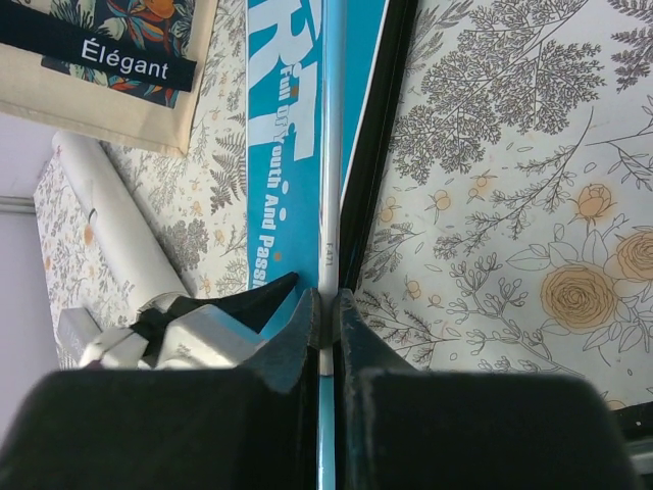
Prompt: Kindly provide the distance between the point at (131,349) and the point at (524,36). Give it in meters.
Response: 0.29 m

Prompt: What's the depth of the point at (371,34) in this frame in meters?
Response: 0.30 m

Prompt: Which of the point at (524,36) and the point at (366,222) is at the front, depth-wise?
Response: the point at (524,36)

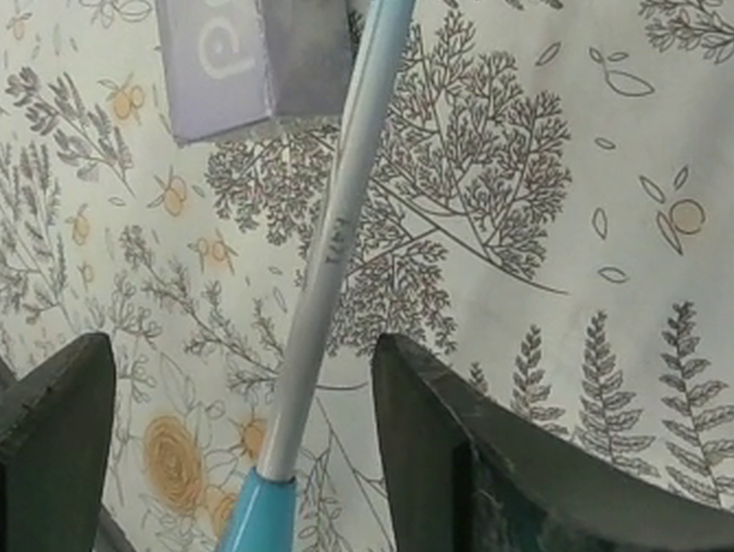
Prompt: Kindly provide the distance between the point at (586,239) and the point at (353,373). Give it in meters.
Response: 0.09 m

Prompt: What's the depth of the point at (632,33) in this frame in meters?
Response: 0.20 m

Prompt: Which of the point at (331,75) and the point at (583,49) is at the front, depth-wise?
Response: the point at (583,49)

